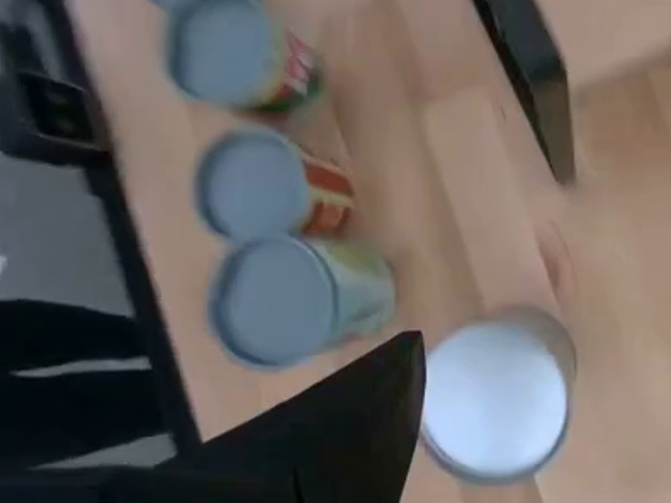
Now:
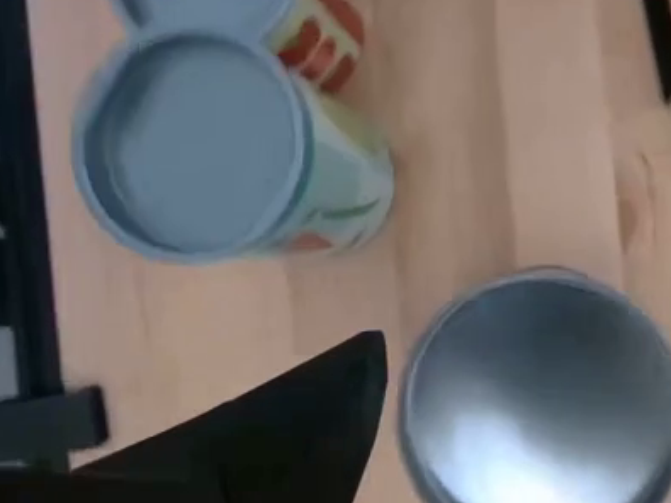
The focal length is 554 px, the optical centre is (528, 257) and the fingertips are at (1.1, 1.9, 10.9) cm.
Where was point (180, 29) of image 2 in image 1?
[248, 239]
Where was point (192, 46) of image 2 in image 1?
[255, 246]
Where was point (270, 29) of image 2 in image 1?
[295, 218]
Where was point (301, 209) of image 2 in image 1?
[340, 322]
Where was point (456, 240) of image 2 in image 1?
[444, 309]
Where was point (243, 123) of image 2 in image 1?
[295, 283]
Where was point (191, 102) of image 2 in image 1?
[263, 279]
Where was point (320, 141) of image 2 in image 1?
[340, 283]
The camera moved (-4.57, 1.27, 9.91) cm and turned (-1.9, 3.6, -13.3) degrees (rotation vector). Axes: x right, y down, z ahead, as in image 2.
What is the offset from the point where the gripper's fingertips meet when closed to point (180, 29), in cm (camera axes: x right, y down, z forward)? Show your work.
Match in image 1: (248, 239)
Lens distortion: small
Corrected for the turn = (248, 239) rotated by (1.9, -3.6, 13.3) degrees = (216, 149)
Shift in y = 149 - 29 = 120 px
Pixels from centre = 149 - 257 = -108 px
Depth = (focal length * move down - pixels from centre * move ahead) / shift = (554 * 1.27 - (-108) * 9.91) / 120 = (703.58 - (-1070.28)) / 120 = 1773.86 / 120 = 14.8 cm
Right of the camera: about -9.4 cm
Down from the camera: about -6.2 cm
Offset = (right, down, depth) - fingertips = (-9.4, -6.2, 14.8) - (1.1, 1.9, 10.9) = (-10.5, -8.1, 3.9) cm
Would closing now pinch that exact spot? no
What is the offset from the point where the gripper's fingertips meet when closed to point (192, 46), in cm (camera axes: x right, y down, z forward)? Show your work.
Match in image 1: (255, 246)
Lens distortion: small
Corrected for the turn = (255, 246) rotated by (1.9, -3.6, 13.3) degrees = (222, 158)
Shift in y = 158 - 46 = 112 px
Pixels from centre = 158 - 257 = -99 px
Depth = (focal length * move down - pixels from centre * move ahead) / shift = (554 * 1.27 - (-99) * 9.91) / 112 = (703.58 - (-981.09)) / 112 = 1684.67 / 112 = 15.0 cm
Right of the camera = (x - centre x) * depth / focal length = (192 - 528) * 15.0 / 554 = -9.1 cm
Down from the camera = (y - centre y) * depth / focal length = (46 - 257) * 15.0 / 554 = -5.7 cm
Offset = (right, down, depth) - fingertips = (-9.1, -5.7, 15.0) - (1.1, 1.9, 10.9) = (-10.2, -7.6, 4.1) cm
Would closing now pinch that exact spot? no
